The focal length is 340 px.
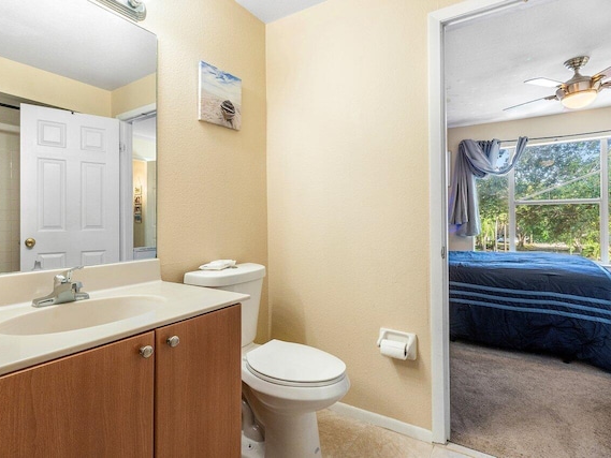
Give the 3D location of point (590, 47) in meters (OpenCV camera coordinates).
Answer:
(2.18, -1.39, 2.60)

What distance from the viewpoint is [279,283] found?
2.15 metres

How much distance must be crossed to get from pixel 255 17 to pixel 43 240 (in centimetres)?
174

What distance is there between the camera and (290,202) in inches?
82.5

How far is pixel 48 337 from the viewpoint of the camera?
795 mm

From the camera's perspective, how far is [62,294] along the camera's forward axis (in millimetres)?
1125

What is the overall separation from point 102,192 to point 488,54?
9.53 feet

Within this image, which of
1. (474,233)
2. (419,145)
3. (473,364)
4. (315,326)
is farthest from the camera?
(474,233)

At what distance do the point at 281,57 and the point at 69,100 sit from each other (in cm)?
127

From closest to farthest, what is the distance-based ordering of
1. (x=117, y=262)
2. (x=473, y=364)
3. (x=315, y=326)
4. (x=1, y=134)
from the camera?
(x=1, y=134) → (x=117, y=262) → (x=315, y=326) → (x=473, y=364)

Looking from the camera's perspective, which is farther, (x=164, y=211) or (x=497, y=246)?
(x=497, y=246)

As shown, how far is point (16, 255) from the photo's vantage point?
1149 millimetres

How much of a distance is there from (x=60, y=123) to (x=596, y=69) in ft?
13.3

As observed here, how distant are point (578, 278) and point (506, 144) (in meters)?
2.50

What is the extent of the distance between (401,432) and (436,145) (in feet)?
4.77

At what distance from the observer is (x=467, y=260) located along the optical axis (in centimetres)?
330

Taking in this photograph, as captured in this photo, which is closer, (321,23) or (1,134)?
(1,134)

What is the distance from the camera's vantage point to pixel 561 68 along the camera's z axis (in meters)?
2.99

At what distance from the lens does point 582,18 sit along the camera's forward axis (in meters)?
2.21

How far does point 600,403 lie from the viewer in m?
2.00

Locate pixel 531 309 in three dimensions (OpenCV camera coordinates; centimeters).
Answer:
(179, 64, 269)

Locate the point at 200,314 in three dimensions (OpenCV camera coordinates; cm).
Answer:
(-33, 27, 104)

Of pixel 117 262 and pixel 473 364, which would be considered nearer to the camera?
pixel 117 262
